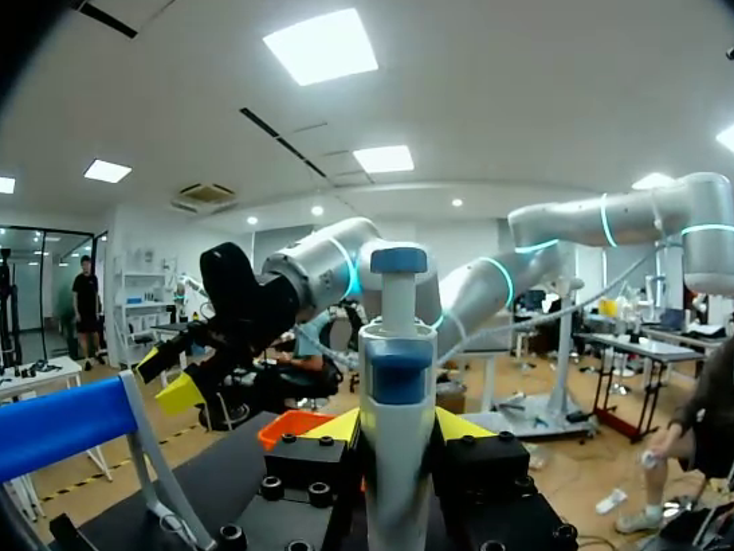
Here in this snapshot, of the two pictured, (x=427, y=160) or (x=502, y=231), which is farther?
(x=502, y=231)

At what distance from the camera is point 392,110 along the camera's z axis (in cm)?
214.8

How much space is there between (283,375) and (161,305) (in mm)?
3565

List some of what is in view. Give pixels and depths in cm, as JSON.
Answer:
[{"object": "pipette", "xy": [397, 438], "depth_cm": 8.3}]

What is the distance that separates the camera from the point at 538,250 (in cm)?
49.5

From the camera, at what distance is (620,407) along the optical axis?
171.2cm

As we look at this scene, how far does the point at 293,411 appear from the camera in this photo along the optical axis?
59.1 cm

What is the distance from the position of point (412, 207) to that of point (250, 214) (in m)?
2.869

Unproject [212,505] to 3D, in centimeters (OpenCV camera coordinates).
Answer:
(-28.9, 38.8, 32.1)

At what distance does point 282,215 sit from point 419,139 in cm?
325.0

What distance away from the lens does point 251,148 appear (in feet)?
8.709

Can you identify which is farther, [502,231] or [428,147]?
[502,231]

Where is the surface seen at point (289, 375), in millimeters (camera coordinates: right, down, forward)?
(-533, 656, 1778)

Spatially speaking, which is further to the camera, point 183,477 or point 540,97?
point 540,97

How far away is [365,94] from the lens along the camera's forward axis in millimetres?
1923

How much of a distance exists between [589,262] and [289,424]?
6.015 meters

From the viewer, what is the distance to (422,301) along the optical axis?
330mm

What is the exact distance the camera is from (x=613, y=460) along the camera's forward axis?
1.034 metres
